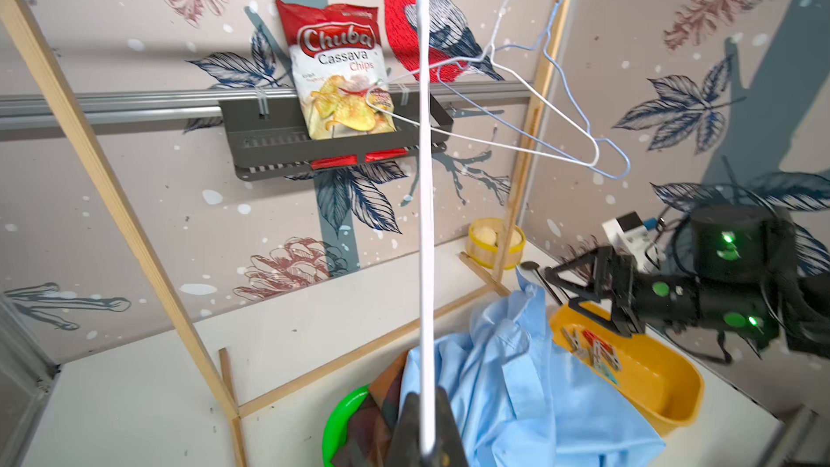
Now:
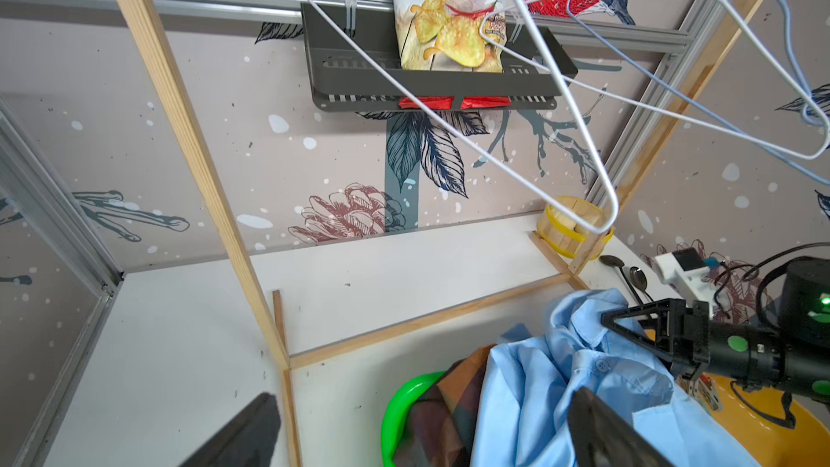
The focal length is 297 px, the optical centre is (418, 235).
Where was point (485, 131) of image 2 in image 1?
[404, 175]
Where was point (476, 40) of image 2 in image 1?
[366, 111]
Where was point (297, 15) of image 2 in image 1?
[218, 109]
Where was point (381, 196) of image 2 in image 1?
[320, 245]
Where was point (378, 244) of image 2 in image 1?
[322, 288]
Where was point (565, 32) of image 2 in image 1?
[445, 93]
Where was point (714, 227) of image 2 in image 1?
[599, 222]
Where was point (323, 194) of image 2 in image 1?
[263, 252]
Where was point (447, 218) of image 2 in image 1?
[387, 255]
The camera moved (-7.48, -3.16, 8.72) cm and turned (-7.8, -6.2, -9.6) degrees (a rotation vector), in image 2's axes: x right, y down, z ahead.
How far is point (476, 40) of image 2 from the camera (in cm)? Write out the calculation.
Match in image 1: (366, 111)
Lens distortion: small, but non-square pixels can throw off triangulation
Estimated depth ≈ 40.4 cm
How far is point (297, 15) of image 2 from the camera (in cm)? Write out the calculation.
Match in image 1: (218, 109)
Lens distortion: small, but non-square pixels can throw off triangulation
Estimated depth ≈ 39.8 cm
